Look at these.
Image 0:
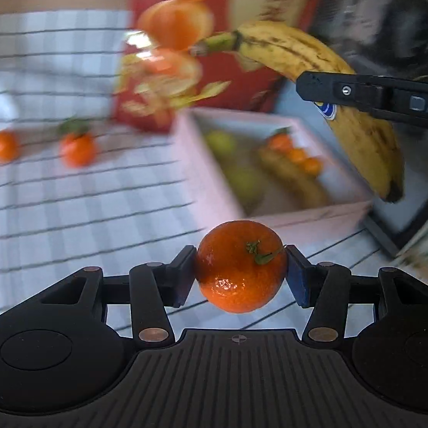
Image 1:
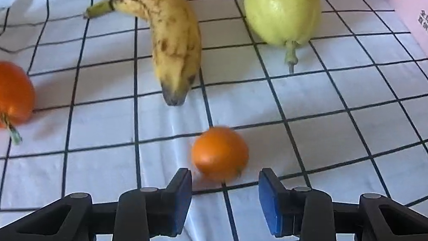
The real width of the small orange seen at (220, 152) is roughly 2.9 centimeters.
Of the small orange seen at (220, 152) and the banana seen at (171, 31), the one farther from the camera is the banana.
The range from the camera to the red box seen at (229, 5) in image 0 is 32.3 centimeters.
